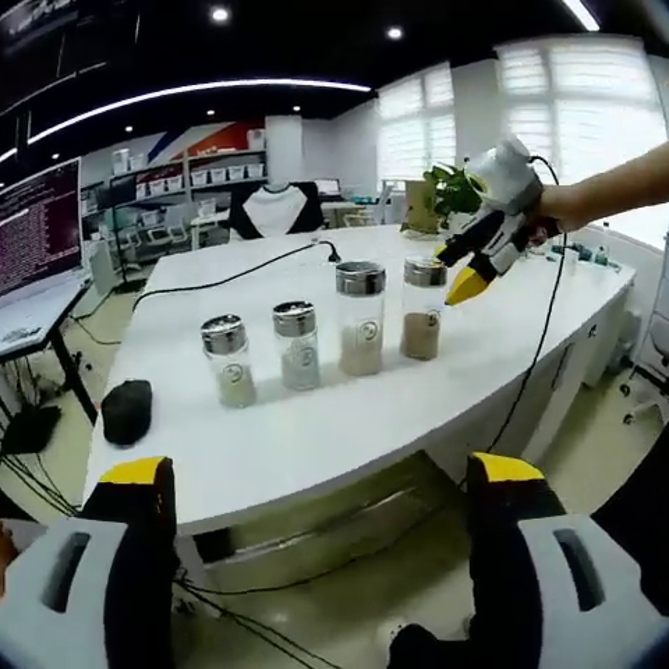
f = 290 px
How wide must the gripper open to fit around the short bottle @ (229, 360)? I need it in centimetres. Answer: 3.8cm
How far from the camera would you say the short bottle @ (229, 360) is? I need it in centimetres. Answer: 27.5cm
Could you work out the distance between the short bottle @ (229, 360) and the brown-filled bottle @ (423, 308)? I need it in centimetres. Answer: 22.8cm
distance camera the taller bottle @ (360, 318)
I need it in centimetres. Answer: 31.3cm
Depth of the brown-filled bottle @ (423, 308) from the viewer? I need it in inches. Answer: 13.3in
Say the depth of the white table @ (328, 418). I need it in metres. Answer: 0.285m
